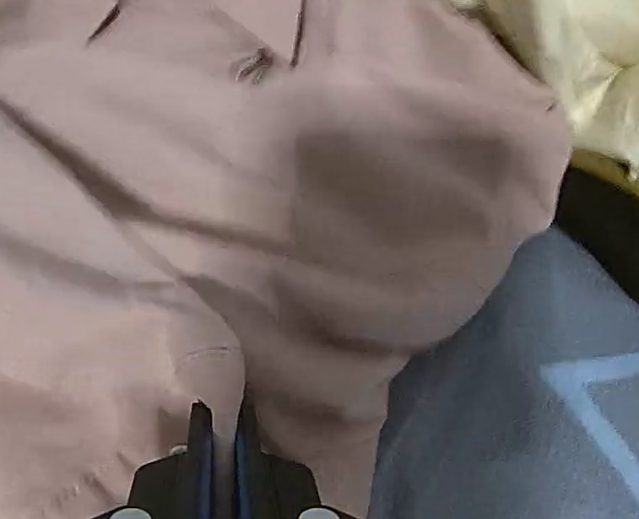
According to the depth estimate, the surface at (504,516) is 139mm from the camera.
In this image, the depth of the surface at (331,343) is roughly 155mm.
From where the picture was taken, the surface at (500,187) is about 179mm away.
